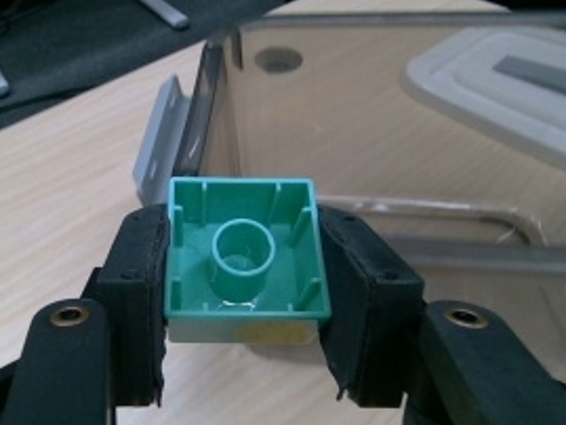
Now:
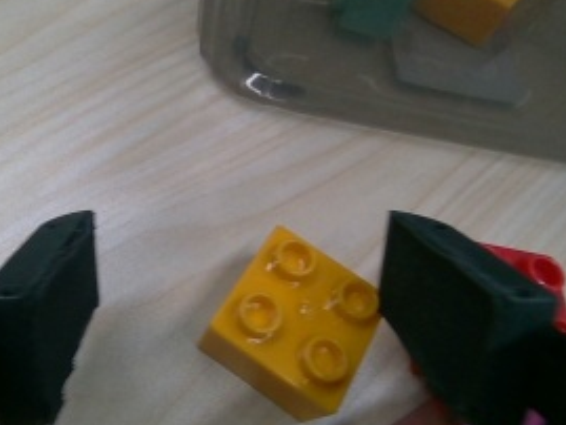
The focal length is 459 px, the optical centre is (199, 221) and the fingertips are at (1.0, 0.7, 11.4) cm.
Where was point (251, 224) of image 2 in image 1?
out of view
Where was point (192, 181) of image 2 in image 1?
[232, 415]
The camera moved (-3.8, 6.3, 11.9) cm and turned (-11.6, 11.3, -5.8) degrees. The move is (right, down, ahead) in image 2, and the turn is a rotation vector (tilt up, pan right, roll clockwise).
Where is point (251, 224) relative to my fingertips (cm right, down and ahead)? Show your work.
Match in image 1: out of view, so can't triangulate
Estimated depth: about 13.3 cm
Right of the camera = (x - centre x) * depth / focal length = (251 - 199) * 13.3 / 459 = 1.5 cm
Down from the camera = (y - centre y) * depth / focal length = (224 - 221) * 13.3 / 459 = 0.1 cm
From the fingertips = (right, down, depth) - fingertips = (1.5, 0.1, 13.3) - (1.0, 0.7, 11.4) = (0.5, -0.6, 1.9) cm
If I closed now, would that point be between the fingertips? no
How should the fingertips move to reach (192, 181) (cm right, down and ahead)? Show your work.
Match in image 1: (232, 415)
Lens distortion: small
Without the rotation = (232, 415) rotated by (11.6, -11.3, 5.8) degrees = (127, 312)
Disparity in y = 312 - 181 = 131 px
Pixels from centre = 312 - 221 = 91 px
Depth = (focal length * move down - pixels from centre * move ahead) / disparity = (459 * 6.3 - 91 * 11.9) / 131 = (2891.7 - 1082.9) / 131 = 1808.8 / 131 = 13.8 cm
Right of the camera = (x - centre x) * depth / focal length = (192 - 199) * 13.8 / 459 = -0.2 cm
Down from the camera = (y - centre y) * depth / focal length = (181 - 221) * 13.8 / 459 = -1.2 cm
From the fingertips = (right, down, depth) - fingertips = (-0.2, -1.2, 13.8) - (1.0, 0.7, 11.4) = (-1.2, -1.9, 2.4) cm
If I closed now, would that point be between the fingertips? no
